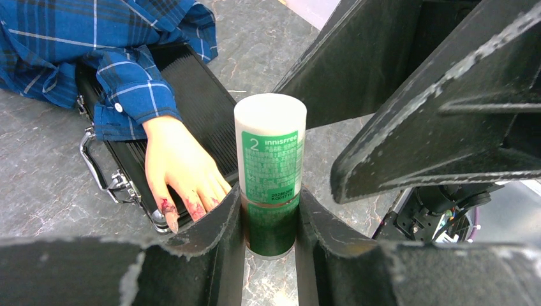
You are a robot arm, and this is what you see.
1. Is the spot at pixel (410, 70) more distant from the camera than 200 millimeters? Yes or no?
no
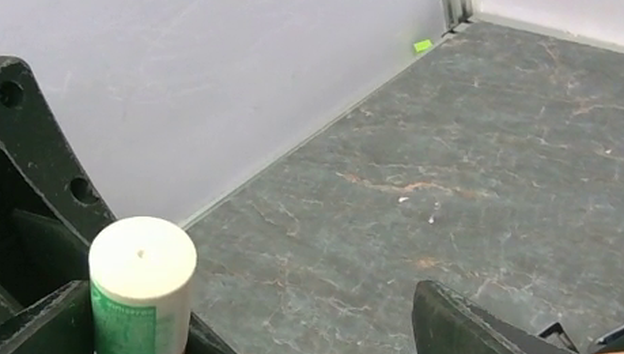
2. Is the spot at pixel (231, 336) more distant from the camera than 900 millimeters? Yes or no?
no
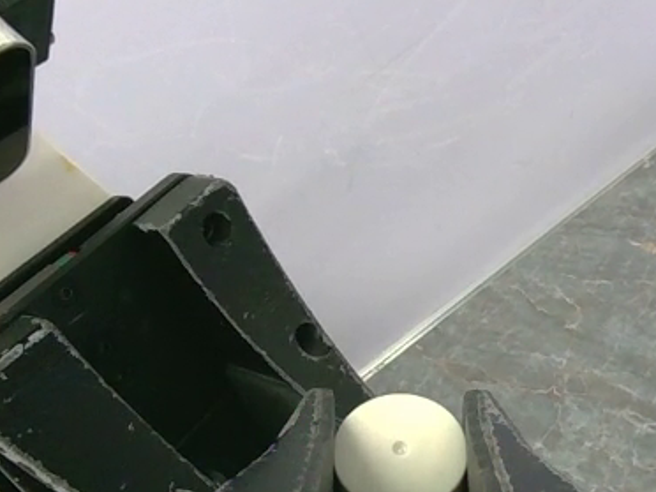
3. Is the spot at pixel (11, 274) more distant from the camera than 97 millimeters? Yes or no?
yes
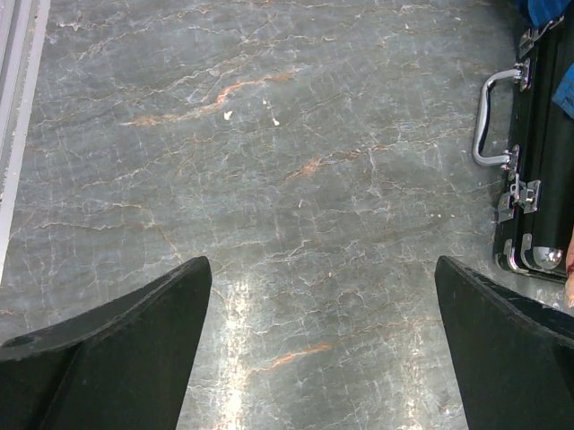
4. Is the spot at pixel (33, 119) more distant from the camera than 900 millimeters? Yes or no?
no
